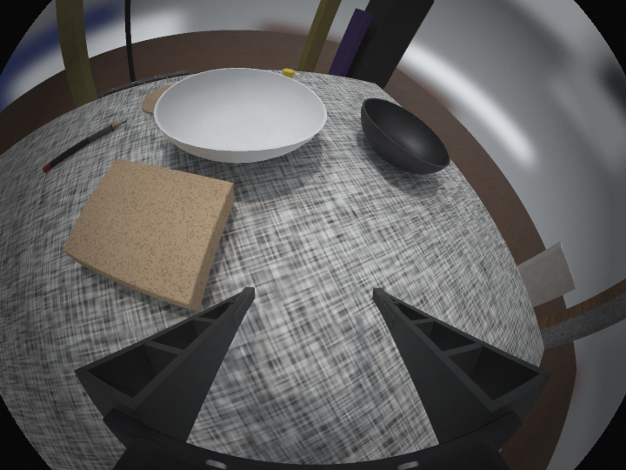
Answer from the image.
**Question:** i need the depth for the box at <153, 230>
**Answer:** Roughly 12.7 centimeters from the viewpoint.

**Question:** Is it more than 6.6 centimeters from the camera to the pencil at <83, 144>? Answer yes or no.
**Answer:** yes

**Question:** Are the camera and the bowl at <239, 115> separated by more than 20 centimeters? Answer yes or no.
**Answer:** yes

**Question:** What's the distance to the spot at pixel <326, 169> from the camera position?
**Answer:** Maybe 24.8 centimeters.

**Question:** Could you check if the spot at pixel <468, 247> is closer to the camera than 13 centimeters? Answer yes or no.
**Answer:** no

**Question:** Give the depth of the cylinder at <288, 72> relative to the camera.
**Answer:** Depth: 31.5 centimeters.

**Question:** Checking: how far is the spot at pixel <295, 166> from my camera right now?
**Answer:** 23.6 centimeters.

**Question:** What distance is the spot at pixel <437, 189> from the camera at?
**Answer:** Its depth is about 31.2 centimeters.

